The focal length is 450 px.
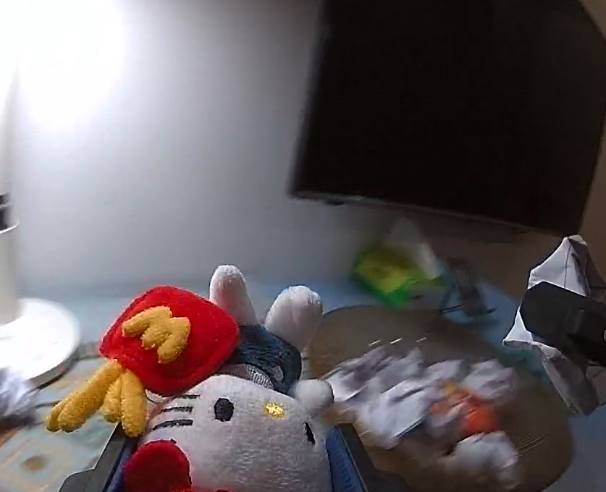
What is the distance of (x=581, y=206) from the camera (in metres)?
1.018

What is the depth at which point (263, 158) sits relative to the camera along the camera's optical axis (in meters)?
0.576

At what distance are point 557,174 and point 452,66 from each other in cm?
47.0

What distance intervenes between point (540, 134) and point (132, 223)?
74.4 centimetres

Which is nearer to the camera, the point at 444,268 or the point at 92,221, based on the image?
the point at 92,221

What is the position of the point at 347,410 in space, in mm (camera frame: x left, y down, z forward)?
(-33, 111, 291)

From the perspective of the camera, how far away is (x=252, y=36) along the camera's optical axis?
0.501m

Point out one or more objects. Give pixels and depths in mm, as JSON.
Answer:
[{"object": "lit white lamp", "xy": [6, 184], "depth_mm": 347}, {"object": "dark screen", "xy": [455, 53], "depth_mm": 560}, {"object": "white cat plush", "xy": [237, 451], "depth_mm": 94}, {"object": "round tan basket", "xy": [549, 437], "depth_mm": 336}]

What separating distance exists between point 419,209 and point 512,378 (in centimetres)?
28.6

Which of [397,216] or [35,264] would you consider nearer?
[35,264]

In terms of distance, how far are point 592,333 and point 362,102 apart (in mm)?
400

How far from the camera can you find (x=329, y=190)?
1.693ft

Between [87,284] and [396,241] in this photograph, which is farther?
[396,241]

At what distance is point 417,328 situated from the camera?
1.574 feet

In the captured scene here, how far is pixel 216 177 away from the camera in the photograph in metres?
0.547

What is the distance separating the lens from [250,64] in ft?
1.693

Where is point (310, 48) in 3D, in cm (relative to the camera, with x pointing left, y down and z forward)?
(-1.7, -26.2, 55.2)

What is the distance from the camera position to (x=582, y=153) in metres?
0.923
